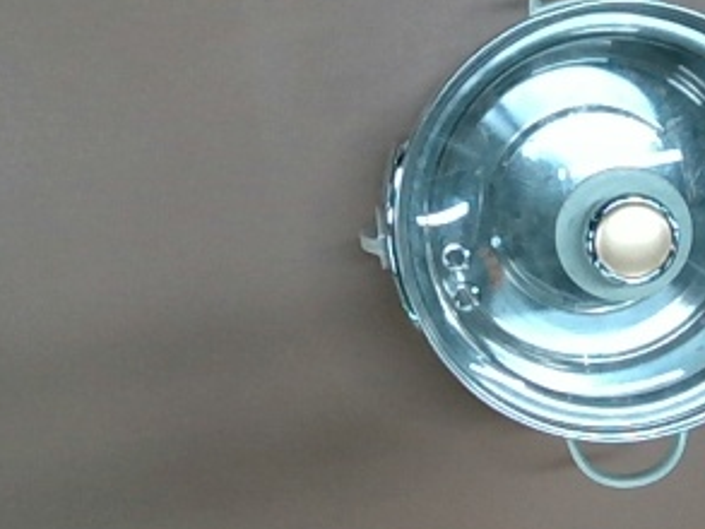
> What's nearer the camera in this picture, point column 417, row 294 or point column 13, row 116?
Point column 417, row 294
